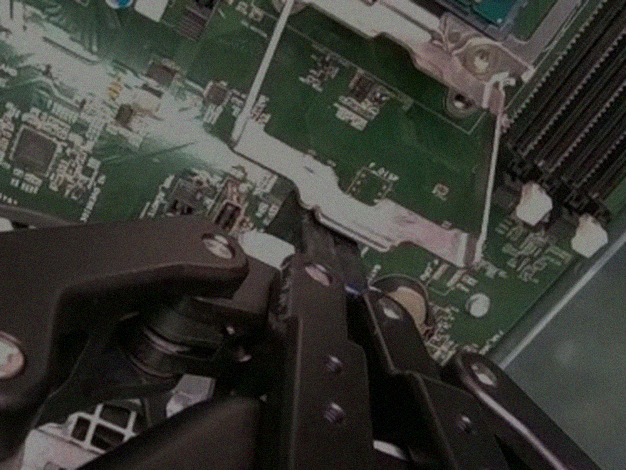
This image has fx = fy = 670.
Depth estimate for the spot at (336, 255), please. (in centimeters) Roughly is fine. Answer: Around 15 cm.
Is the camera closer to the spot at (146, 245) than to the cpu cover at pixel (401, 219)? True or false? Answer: True.
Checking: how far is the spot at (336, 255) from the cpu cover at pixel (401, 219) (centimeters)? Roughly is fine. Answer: About 6 cm, straight-line.
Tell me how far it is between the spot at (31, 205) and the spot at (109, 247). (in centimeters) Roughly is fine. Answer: ~12 cm
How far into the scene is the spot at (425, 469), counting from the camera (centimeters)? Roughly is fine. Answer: Roughly 9 cm from the viewpoint.
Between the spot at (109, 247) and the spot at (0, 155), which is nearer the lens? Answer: That's the spot at (109, 247).
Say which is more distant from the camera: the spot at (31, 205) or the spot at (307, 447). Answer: The spot at (31, 205) is the more distant one.
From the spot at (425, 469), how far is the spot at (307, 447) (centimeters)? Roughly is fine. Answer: Somewhere around 2 cm.
